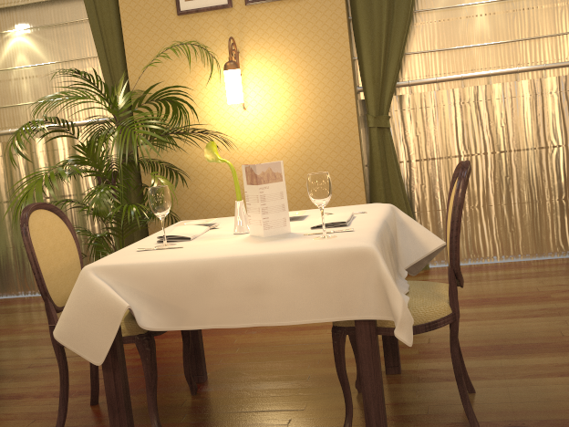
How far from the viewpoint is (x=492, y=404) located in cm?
316

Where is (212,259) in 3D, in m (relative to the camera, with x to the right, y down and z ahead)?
(-0.24, 0.15, 2.71)

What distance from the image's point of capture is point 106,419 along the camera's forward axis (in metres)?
3.46

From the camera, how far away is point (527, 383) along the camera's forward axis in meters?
3.35

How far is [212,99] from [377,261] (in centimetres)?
350

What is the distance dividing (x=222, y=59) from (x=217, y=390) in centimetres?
286

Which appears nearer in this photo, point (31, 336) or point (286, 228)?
point (286, 228)

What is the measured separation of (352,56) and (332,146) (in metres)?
0.66

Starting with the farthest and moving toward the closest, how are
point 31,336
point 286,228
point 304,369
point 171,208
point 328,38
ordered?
1. point 171,208
2. point 328,38
3. point 31,336
4. point 304,369
5. point 286,228

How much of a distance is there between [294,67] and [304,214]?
239 cm

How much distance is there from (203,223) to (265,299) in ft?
2.84

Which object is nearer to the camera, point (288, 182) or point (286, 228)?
point (286, 228)

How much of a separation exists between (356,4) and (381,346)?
2612mm

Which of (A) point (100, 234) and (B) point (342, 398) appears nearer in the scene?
(B) point (342, 398)

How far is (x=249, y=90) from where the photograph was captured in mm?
5795

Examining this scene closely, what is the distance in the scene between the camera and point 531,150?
224 inches

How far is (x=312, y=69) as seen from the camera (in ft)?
18.7

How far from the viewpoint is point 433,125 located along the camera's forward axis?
19.0 ft

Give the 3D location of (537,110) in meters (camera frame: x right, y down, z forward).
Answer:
(1.75, -0.71, 5.64)

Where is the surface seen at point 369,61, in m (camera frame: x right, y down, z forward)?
(0.59, -1.06, 5.63)

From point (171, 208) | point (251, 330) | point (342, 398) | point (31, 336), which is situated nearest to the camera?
point (342, 398)

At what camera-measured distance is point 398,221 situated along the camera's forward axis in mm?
3572

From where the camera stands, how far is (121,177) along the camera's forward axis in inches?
213
